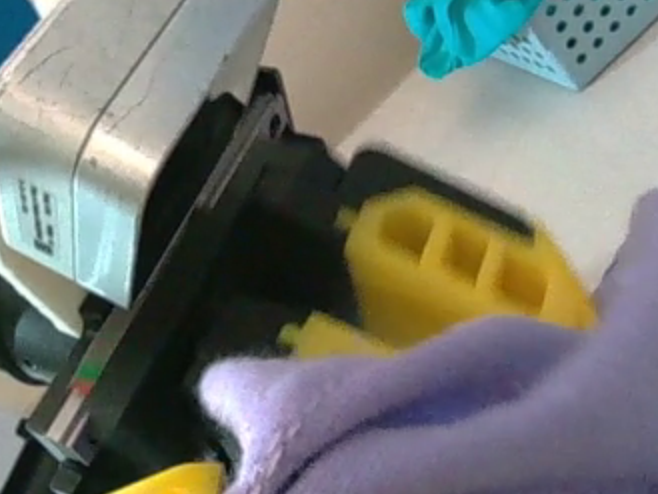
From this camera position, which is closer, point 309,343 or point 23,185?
point 23,185

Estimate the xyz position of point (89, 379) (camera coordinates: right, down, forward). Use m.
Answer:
(-0.043, 0.024, 0.137)

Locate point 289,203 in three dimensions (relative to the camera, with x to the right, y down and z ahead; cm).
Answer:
(-0.8, -0.9, 15.3)

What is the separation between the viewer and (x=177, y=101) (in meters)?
0.099

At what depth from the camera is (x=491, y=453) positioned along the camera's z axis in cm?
8.3

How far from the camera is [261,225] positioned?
15.8cm

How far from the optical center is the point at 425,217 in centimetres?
15.8

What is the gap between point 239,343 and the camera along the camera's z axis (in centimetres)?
14.1

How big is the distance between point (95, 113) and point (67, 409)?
63 millimetres

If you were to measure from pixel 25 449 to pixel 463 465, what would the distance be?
0.433m

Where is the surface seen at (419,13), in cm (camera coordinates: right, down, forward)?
(6.4, -17.0, 57.8)

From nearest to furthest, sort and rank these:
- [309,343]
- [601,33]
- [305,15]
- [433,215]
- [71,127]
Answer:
[71,127] → [309,343] → [433,215] → [601,33] → [305,15]

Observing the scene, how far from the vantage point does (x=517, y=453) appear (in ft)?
0.280

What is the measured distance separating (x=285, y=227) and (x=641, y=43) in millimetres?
481

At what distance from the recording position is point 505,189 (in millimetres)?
560

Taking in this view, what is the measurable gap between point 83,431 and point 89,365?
12mm

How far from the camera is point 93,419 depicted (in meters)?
0.132

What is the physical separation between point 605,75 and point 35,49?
1.733 feet

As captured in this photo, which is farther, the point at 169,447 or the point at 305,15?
the point at 305,15

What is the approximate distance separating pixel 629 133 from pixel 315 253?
418 mm

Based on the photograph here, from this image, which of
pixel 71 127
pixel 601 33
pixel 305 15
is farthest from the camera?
pixel 305 15

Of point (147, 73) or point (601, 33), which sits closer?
point (147, 73)

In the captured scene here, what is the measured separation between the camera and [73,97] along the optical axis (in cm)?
9.6
